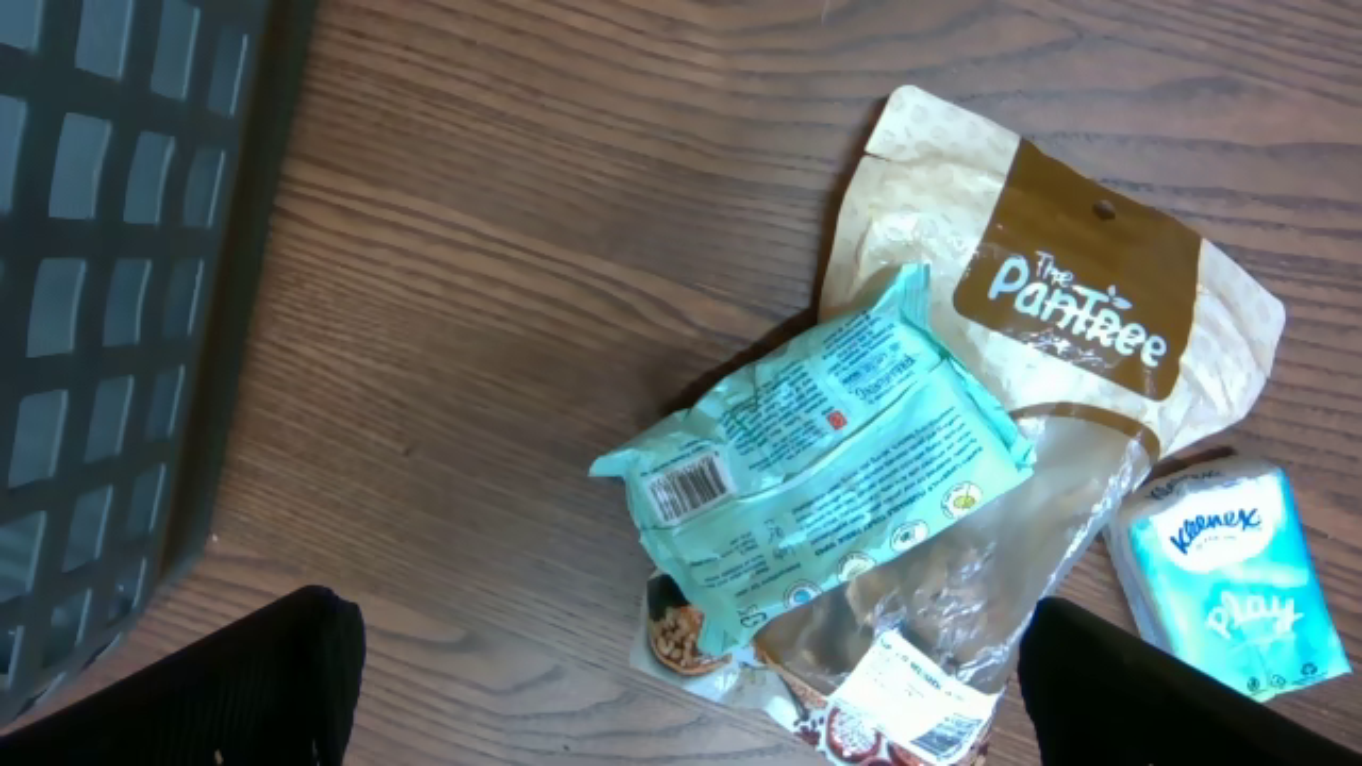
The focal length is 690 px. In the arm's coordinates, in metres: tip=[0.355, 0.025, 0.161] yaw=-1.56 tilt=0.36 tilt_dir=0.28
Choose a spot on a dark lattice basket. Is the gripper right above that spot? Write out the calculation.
Dark lattice basket: at (150, 84)
Going straight down, the gripper lands at: (719, 443)
Gap right in the image ≈ -0.153 m
Gap up in the image ≈ 0.102 m
Image right, in the arm's axes = (cos(yaw), sin(yaw)) = (cos(-1.56), sin(-1.56)) = (0.011, -1.000)
Image up, in the arm's axes = (-sin(yaw), cos(yaw)) = (1.000, 0.011)
Move = gap right × image right + gap up × image up = -0.153 × (0.011, -1.000) + 0.102 × (1.000, 0.011) = (0.100, 0.154) m
Target = tip + move = (0.355, 0.025) + (0.100, 0.154) = (0.455, 0.179) m
Distance to move = √(0.100² + 0.154²) = 0.184 m
Lined up (within 0.02 m)? 0.184 ≥ 0.02, so no
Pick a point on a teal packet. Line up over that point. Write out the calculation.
Teal packet: at (848, 443)
Going straight down, the gripper lands at: (719, 443)
Gap right in the image ≈ 0.040 m
Gap up in the image ≈ 0.004 m
Image right, in the arm's axes = (cos(yaw), sin(yaw)) = (cos(-1.56), sin(-1.56)) = (0.011, -1.000)
Image up, in the arm's axes = (-sin(yaw), cos(yaw)) = (1.000, 0.011)
Move = gap right × image right + gap up × image up = 0.040 × (0.011, -1.000) + 0.004 × (1.000, 0.011) = (0.004, -0.040) m
Target = tip + move = (0.355, 0.025) + (0.004, -0.040) = (0.359, -0.015) m
Distance to move = √(0.004² + (-0.040)²) = 0.040 m
Lined up to begin with (within 0.02 m)? 0.040 ≥ 0.02, so no
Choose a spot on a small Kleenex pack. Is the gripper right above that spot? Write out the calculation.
Small Kleenex pack: at (1203, 533)
Going straight down, the gripper lands at: (719, 443)
Gap right in the image ≈ 0.157 m
Gap up in the image ≈ -0.026 m
Image right, in the arm's axes = (cos(yaw), sin(yaw)) = (cos(-1.56), sin(-1.56)) = (0.011, -1.000)
Image up, in the arm's axes = (-sin(yaw), cos(yaw)) = (1.000, 0.011)
Move = gap right × image right + gap up × image up = 0.157 × (0.011, -1.000) + (-0.026) × (1.000, 0.011) = (-0.024, -0.157) m
Target = tip + move = (0.355, 0.025) + (-0.024, -0.157) = (0.331, -0.132) m
Distance to move = √((-0.024)² + (-0.157)²) = 0.159 m
Lined up (within 0.02 m)? 0.159 ≥ 0.02, so no
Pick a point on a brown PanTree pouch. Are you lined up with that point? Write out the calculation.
Brown PanTree pouch: at (1114, 328)
Going straight down, the gripper lands at: (719, 443)
Gap right in the image ≈ 0.117 m
Gap up in the image ≈ 0.040 m
Image right, in the arm's axes = (cos(yaw), sin(yaw)) = (cos(-1.56), sin(-1.56)) = (0.011, -1.000)
Image up, in the arm's axes = (-sin(yaw), cos(yaw)) = (1.000, 0.011)
Move = gap right × image right + gap up × image up = 0.117 × (0.011, -1.000) + 0.040 × (1.000, 0.011) = (0.041, -0.117) m
Target = tip + move = (0.355, 0.025) + (0.041, -0.117) = (0.396, -0.092) m
Distance to move = √(0.041² + (-0.117)²) = 0.124 m
Lined up (within 0.02 m)? 0.124 ≥ 0.02, so no
